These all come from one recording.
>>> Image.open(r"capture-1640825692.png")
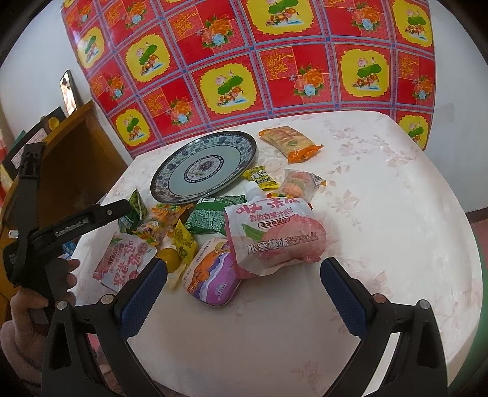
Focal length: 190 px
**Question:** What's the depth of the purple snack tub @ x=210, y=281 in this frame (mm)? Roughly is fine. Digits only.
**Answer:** 140

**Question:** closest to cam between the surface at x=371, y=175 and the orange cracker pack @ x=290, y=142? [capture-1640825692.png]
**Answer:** surface at x=371, y=175

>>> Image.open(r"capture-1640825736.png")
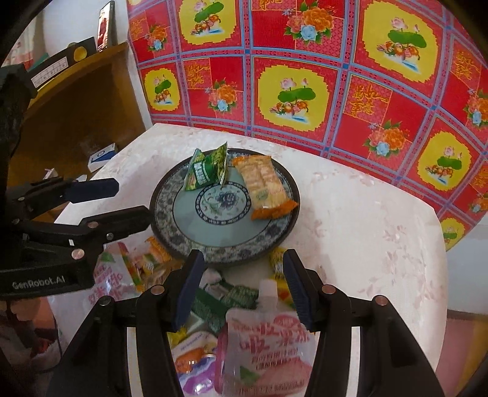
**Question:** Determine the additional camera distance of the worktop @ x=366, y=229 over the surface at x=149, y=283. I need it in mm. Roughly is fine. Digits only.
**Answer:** 44

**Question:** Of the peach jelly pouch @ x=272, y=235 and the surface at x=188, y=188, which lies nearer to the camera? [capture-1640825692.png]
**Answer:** peach jelly pouch @ x=272, y=235

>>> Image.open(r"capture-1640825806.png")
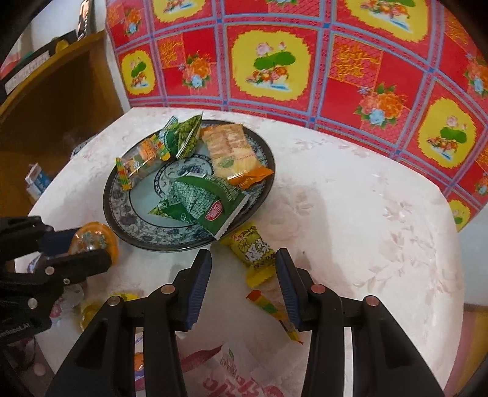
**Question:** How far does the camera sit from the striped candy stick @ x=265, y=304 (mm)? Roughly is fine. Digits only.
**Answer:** 109

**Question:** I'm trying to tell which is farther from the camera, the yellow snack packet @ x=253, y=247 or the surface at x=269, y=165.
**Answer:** surface at x=269, y=165

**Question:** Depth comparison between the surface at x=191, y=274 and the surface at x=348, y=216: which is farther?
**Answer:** surface at x=348, y=216

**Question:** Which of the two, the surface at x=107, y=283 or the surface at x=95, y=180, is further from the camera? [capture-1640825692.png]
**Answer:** surface at x=95, y=180

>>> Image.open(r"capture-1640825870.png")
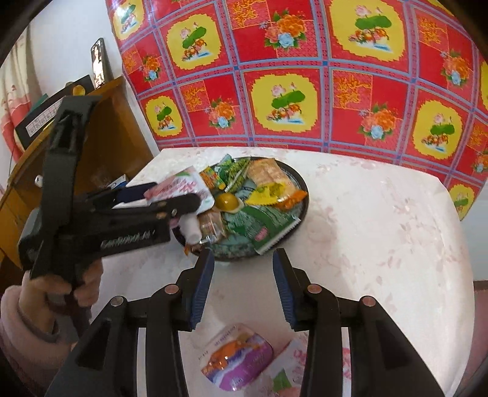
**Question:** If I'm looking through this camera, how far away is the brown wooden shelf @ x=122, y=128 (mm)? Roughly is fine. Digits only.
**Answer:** 416

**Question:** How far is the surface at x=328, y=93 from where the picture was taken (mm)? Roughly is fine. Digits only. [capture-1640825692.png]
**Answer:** 306

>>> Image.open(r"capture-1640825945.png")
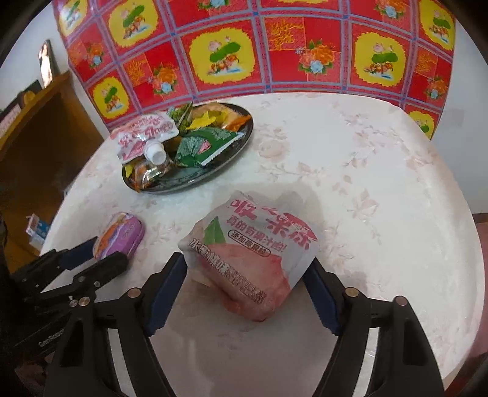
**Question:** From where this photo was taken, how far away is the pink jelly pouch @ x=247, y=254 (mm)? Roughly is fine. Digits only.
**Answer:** 100

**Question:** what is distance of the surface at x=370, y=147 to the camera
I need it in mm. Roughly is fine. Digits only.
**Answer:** 168

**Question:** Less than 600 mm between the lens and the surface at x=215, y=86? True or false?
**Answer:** true

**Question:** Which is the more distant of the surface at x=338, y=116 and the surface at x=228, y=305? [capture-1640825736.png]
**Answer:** surface at x=338, y=116

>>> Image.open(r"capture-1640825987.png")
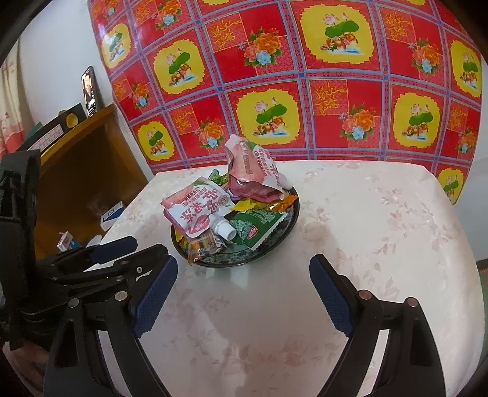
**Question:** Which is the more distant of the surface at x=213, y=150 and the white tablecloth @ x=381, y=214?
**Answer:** surface at x=213, y=150

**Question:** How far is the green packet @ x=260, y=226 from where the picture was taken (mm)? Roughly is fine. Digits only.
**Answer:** 183

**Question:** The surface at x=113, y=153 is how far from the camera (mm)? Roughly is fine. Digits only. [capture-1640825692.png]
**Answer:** 477

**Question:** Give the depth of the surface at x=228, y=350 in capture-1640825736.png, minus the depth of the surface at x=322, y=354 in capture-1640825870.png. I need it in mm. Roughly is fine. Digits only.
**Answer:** 54

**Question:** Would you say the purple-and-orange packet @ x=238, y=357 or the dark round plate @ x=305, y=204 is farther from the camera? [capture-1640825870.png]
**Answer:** dark round plate

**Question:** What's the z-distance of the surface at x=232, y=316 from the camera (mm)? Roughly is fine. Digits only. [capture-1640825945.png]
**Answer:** 107

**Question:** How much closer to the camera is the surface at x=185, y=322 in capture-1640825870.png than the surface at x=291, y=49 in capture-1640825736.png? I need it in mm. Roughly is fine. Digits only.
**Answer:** 130

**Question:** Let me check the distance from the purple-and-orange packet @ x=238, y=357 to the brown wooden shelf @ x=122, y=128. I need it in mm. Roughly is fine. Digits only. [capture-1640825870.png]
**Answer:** 566

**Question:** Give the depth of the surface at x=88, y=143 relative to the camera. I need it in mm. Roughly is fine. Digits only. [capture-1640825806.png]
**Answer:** 257

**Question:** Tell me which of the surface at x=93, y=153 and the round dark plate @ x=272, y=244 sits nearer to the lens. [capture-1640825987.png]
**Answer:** round dark plate @ x=272, y=244

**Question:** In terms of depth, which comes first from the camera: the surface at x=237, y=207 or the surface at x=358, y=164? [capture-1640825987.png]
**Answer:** surface at x=237, y=207

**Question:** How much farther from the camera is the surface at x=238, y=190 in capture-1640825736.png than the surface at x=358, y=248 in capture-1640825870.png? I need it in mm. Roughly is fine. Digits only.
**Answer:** 65

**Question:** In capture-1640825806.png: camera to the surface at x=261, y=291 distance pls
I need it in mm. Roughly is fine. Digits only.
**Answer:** 118

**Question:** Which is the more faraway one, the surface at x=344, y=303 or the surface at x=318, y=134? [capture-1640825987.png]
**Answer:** surface at x=318, y=134

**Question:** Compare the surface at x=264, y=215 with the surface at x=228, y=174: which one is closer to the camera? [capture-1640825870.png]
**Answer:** surface at x=264, y=215

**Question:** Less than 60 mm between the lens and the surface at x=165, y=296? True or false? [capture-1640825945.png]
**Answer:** false

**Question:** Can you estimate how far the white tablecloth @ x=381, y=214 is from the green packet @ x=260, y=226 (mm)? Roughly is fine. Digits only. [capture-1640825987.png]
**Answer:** 159

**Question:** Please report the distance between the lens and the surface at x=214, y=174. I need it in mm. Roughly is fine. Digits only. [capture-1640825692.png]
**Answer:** 263

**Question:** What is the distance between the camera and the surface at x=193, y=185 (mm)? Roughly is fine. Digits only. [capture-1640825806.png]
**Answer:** 123

